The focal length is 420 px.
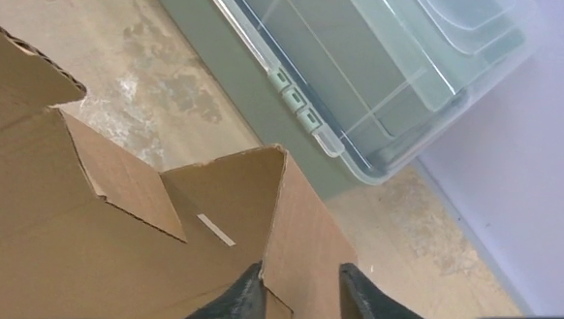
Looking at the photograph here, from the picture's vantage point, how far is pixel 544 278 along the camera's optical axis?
49.0cm

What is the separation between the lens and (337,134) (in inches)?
13.15

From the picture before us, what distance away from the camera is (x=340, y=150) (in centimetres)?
32.8

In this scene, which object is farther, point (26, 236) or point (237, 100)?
point (237, 100)

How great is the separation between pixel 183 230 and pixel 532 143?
401 mm

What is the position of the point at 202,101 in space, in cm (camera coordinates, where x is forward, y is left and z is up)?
(43.0, 7.9, 5.8)

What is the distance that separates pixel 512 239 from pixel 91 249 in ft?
1.626

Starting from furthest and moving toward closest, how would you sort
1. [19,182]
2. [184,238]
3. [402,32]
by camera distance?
[402,32], [184,238], [19,182]

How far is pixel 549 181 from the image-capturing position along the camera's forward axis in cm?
43.6

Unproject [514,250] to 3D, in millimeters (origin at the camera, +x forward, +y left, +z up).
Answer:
(503, -292, -114)

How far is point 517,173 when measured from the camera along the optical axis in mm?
458

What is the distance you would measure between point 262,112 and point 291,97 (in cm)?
7.3

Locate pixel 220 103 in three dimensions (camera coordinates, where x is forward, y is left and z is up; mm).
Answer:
(439, 62, 57)

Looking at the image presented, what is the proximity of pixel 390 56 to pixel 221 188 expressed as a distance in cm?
15.9

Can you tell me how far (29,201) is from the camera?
14.8 cm

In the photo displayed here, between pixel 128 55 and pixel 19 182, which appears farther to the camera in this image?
pixel 128 55

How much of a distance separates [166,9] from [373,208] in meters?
0.308

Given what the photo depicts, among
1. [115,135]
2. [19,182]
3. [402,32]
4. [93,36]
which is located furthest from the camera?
[93,36]

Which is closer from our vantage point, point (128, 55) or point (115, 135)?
point (115, 135)

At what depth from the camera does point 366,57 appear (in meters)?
0.291

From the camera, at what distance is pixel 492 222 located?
509mm

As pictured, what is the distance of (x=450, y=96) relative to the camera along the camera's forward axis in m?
0.269

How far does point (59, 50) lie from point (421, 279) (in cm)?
42.6
